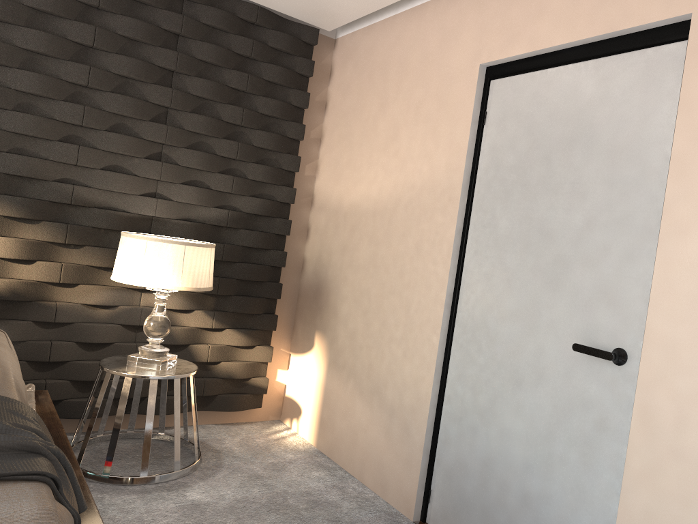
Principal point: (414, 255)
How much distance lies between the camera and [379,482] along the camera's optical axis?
296 cm

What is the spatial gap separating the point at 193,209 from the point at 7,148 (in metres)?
0.91

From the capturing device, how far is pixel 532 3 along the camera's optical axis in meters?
2.48

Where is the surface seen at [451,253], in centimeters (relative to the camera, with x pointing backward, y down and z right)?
(-272, -1, 17)

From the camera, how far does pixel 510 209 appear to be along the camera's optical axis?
99.4 inches

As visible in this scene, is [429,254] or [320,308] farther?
[320,308]

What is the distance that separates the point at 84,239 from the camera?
306 cm

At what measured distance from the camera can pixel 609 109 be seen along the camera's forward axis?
7.16 feet

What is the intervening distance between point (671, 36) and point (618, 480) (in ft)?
4.87

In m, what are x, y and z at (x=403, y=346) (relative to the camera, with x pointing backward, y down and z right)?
(-2.93, 0.44, -0.06)

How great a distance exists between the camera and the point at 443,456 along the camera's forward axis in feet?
8.81

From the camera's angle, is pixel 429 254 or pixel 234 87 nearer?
pixel 429 254

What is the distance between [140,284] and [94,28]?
134cm

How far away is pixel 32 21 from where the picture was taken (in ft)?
9.36

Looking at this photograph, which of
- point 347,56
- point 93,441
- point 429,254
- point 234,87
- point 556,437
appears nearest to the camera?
point 556,437

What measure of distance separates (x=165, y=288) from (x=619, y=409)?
199cm

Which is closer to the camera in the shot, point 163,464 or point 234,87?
point 163,464

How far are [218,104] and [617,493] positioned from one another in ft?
9.26

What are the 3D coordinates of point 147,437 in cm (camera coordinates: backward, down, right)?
(-273, 83, -122)

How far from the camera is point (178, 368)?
9.73 feet

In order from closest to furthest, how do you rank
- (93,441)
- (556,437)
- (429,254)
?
(556,437) → (429,254) → (93,441)

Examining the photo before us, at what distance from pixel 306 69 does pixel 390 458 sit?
234cm

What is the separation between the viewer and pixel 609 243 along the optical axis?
2.12 m
